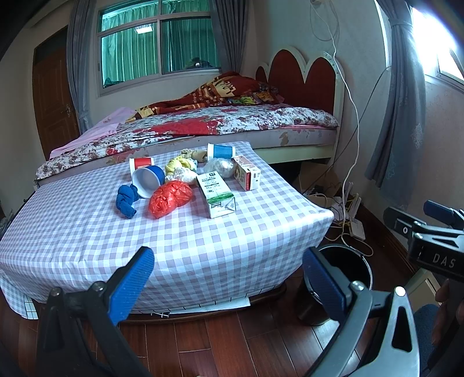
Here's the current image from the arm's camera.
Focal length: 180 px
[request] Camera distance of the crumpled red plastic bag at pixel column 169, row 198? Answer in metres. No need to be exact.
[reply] About 0.36 m
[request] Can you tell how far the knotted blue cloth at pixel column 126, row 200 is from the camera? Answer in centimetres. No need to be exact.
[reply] About 37 cm
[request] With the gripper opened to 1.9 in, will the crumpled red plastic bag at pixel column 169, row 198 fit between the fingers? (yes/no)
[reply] No
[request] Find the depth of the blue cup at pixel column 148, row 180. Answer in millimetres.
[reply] About 415 mm
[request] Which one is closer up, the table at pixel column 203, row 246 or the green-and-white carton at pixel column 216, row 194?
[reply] The table
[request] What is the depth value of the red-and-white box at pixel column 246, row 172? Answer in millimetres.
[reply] About 390 mm
